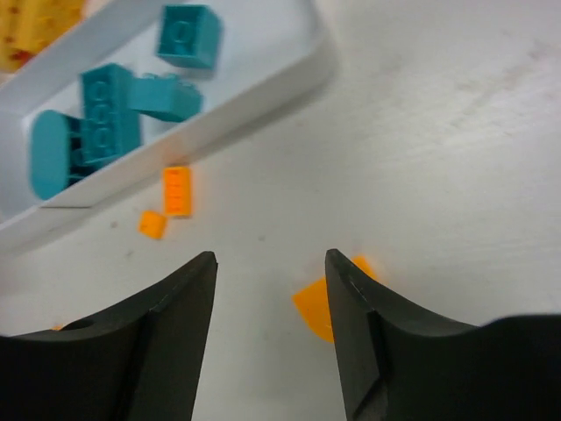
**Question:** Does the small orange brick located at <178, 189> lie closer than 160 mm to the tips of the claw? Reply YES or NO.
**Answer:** YES

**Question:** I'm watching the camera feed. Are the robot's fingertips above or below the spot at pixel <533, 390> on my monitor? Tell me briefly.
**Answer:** In the picture, the robot's fingertips are above the spot at pixel <533, 390>.

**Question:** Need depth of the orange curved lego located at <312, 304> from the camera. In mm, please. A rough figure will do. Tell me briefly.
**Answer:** The orange curved lego located at <312, 304> sits about 198 mm away.

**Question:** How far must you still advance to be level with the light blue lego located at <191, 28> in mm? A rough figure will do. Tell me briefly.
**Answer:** I'd say 137 mm.

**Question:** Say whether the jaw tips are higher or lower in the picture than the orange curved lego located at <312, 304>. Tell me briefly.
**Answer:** The jaw tips are higher in the picture.

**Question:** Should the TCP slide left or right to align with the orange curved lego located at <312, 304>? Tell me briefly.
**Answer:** right

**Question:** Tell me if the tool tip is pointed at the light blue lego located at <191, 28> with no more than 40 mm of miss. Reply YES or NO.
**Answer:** NO

